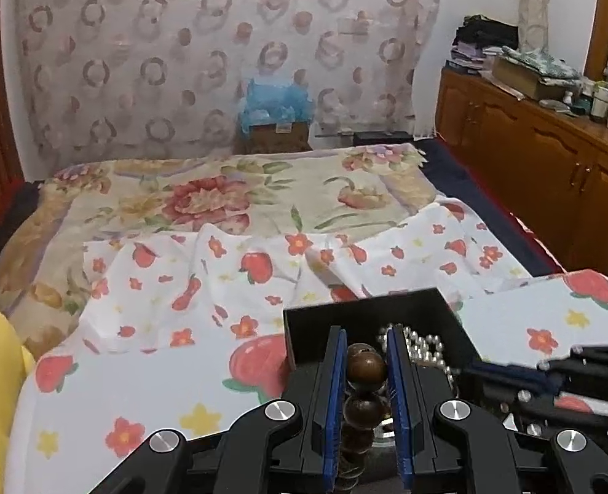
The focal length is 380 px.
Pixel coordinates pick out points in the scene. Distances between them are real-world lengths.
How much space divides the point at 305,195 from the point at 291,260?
0.36m

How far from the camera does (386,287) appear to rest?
2.450 ft

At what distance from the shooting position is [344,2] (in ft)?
5.52

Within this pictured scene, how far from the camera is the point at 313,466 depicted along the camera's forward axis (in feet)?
0.23

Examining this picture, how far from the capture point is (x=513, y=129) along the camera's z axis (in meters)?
1.52

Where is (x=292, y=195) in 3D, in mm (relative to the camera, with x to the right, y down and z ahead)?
(-37, -155, 1133)

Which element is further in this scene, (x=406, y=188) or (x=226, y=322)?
(x=406, y=188)

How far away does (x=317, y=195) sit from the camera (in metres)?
1.13

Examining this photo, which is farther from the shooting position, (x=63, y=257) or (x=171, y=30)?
(x=171, y=30)

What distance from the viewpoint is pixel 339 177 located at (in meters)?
1.22

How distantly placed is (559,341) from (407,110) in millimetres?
2005

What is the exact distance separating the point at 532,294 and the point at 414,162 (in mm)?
1035

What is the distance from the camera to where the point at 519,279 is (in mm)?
774

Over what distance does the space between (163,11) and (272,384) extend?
190.4 centimetres

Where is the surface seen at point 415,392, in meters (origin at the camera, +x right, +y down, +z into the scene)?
(0.026, 0.036, 0.085)

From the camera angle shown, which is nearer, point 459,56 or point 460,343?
point 460,343

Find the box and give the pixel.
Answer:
[367,315]

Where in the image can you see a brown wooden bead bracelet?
(364, 370)

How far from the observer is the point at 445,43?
190.7 cm
